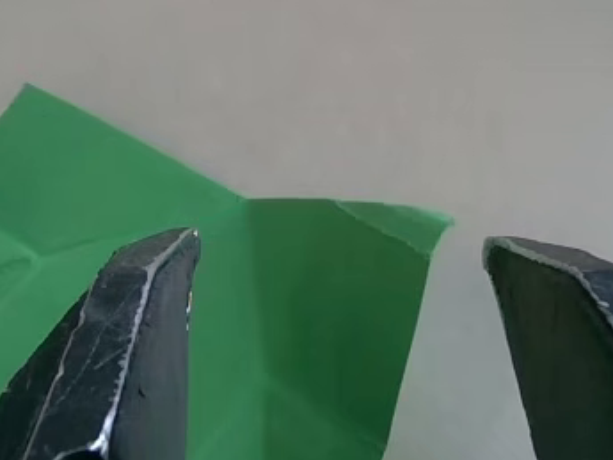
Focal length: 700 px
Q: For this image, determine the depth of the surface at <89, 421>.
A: Close to 6.2 centimetres.
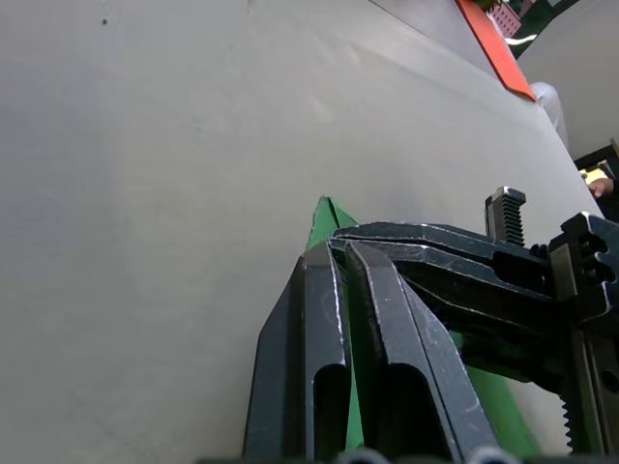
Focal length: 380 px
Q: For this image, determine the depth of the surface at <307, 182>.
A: Close to 14.9 centimetres.
